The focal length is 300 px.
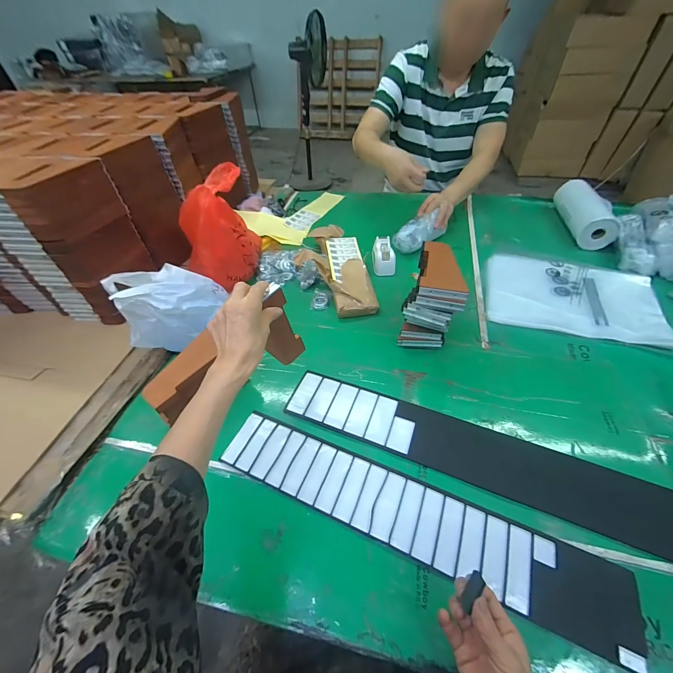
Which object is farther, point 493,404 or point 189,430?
point 493,404

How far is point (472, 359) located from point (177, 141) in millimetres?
936

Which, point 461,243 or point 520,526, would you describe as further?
point 461,243

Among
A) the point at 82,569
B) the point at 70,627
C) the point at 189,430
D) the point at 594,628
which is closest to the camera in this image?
the point at 70,627

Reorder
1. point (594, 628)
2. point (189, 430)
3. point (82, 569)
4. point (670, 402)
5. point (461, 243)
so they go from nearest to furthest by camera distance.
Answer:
point (82, 569) < point (189, 430) < point (594, 628) < point (670, 402) < point (461, 243)

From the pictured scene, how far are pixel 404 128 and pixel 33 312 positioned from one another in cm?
125.5

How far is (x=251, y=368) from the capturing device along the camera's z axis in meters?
0.330

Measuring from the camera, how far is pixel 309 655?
15.89 inches

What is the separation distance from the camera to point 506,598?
0.359 metres

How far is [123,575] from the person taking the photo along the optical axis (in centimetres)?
20.6

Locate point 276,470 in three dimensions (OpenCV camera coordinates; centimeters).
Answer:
(-9.3, 20.9, 46.9)

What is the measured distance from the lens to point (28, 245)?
57.5cm

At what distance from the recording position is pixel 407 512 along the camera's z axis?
423 mm

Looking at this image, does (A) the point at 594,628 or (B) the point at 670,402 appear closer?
(A) the point at 594,628

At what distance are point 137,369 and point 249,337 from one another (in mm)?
421

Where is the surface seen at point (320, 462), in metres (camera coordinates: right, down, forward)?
(-0.026, 0.200, 0.474)

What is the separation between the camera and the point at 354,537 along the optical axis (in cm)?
40.4

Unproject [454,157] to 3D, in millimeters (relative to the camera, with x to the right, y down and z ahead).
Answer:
(430, -652, 1089)

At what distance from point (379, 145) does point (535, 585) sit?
3.155 ft

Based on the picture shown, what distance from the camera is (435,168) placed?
113.8 centimetres

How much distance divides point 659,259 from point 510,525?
30.11 inches

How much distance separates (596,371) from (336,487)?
1.793ft

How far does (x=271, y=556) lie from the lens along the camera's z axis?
1.305 feet
